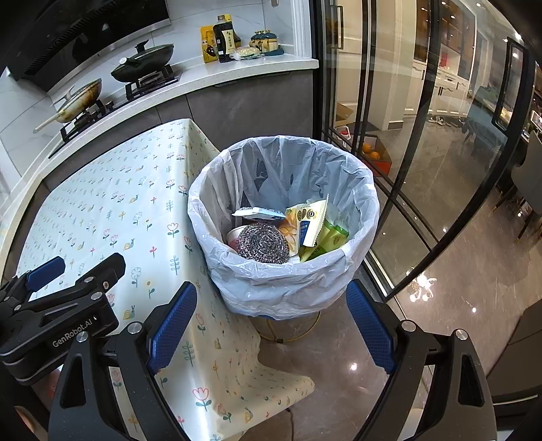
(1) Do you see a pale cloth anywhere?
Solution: Yes
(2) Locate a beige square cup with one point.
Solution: I can't spot any beige square cup.
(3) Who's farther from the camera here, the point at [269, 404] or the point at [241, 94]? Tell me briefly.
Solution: The point at [241, 94], by depth.
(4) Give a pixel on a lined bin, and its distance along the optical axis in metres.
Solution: [366, 204], 0.255 m
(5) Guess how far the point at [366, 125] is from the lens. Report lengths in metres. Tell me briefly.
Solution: About 0.637 m.
